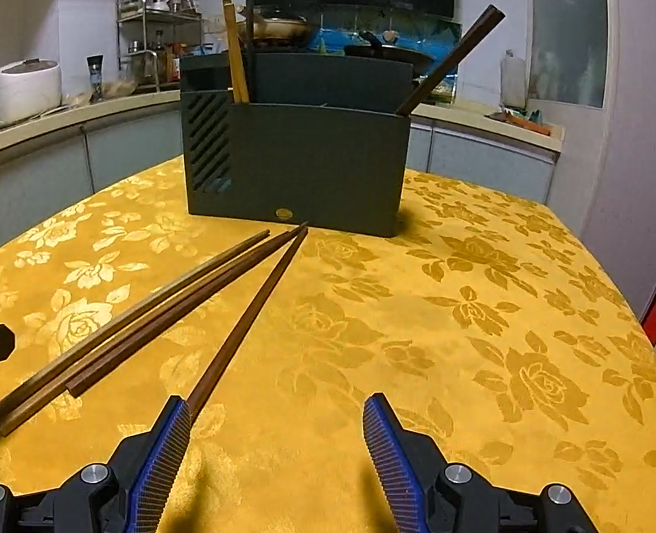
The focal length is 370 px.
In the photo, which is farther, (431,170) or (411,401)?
(431,170)

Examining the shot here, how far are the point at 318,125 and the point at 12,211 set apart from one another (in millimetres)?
707

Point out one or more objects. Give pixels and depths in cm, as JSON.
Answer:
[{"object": "yellow tablecloth", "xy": [458, 310], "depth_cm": 24.8}, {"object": "rice cooker", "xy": [21, 89], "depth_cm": 70.0}, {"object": "dark green utensil holder", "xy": [294, 160], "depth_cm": 31.8}]

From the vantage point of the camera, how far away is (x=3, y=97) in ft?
2.208

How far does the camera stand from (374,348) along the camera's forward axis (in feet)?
0.670

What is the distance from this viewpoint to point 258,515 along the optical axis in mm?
111

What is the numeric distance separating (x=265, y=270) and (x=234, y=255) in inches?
1.31

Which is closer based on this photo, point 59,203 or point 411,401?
point 411,401

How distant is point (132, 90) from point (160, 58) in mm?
173

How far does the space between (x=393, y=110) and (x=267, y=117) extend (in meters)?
0.116

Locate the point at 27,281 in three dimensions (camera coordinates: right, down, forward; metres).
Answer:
(-0.244, 0.004, 0.227)

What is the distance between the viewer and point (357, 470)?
0.135 meters

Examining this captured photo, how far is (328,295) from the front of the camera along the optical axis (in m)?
0.247

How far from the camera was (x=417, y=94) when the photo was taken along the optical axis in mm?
277

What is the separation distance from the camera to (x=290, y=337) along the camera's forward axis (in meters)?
0.205

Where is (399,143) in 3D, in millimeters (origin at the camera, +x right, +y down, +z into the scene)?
(62, -105, 299)

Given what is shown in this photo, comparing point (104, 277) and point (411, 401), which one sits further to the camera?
point (104, 277)

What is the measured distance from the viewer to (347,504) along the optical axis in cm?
12.0
